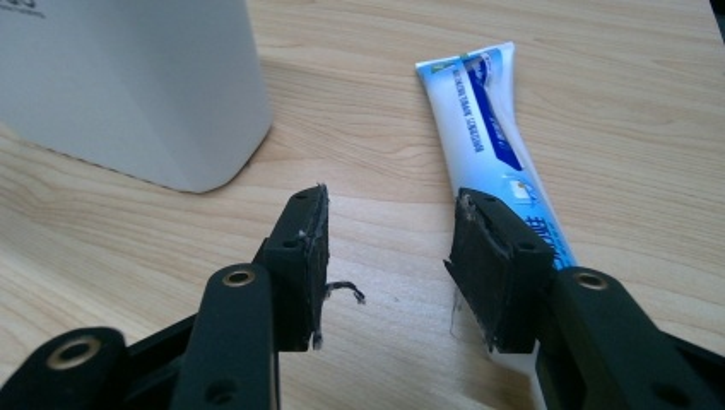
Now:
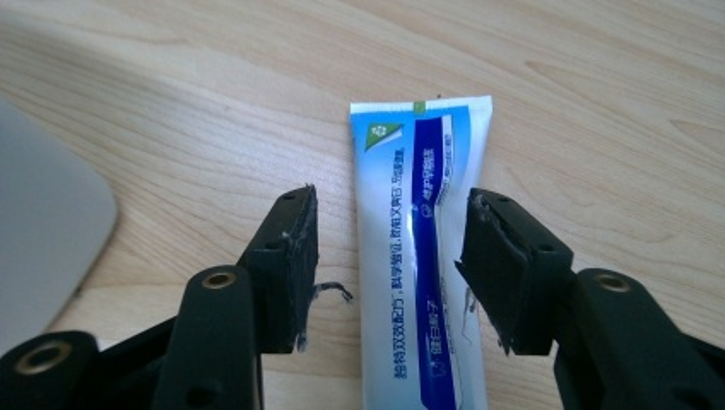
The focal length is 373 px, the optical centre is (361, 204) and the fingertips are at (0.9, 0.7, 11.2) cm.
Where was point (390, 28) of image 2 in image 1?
[435, 29]
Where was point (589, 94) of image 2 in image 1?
[585, 51]
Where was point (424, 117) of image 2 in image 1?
[469, 58]
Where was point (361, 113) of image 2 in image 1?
[424, 65]
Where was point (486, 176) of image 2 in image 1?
[518, 96]
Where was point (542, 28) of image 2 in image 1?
[542, 21]
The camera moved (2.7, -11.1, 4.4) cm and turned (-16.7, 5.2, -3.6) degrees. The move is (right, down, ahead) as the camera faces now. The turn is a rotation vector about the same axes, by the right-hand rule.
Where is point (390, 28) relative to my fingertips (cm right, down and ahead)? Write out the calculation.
Match in image 1: (435, 29)
Lens distortion: small
With the camera's turn undone = (435, 29) rotated by (16.7, -5.2, 3.6) degrees = (429, -119)
Shift in y = -119 - 28 = -147 px
Pixels from centre = -119 - 204 = -323 px
Depth = (focal length * move down - pixels from centre * move ahead) / shift = (373 * (-11.1) - (-323) * 4.4) / (-147) = (-4140.3 - (-1421.2)) / (-147) = -2719.1 / (-147) = 18.5 cm
Right of the camera = (x - centre x) * depth / focal length = (390 - 361) * 18.5 / 373 = 1.4 cm
Down from the camera = (y - centre y) * depth / focal length = (28 - 204) * 18.5 / 373 = -8.7 cm
Offset = (right, down, depth) - fingertips = (1.4, -8.7, 18.5) - (0.9, 0.7, 11.2) = (0.5, -9.4, 7.3) cm
Would the fingertips close on that exact spot? no
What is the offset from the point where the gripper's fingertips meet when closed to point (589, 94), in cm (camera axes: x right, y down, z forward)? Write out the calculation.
Match in image 1: (585, 51)
Lens distortion: small
With the camera's turn undone = (585, 51) rotated by (16.7, -5.2, 3.6) degrees = (589, -67)
Shift in y = -67 - 94 = -161 px
Pixels from centre = -67 - 204 = -271 px
Depth = (focal length * move down - pixels from centre * move ahead) / shift = (373 * (-11.1) - (-271) * 4.4) / (-161) = (-4140.3 - (-1192.4)) / (-161) = -2947.9 / (-161) = 18.3 cm
Right of the camera ~ 11.3 cm
Down from the camera ~ -5.5 cm
Offset = (right, down, depth) - fingertips = (11.3, -5.5, 18.3) - (0.9, 0.7, 11.2) = (10.4, -6.2, 7.1) cm
Would the fingertips close on that exact spot? no
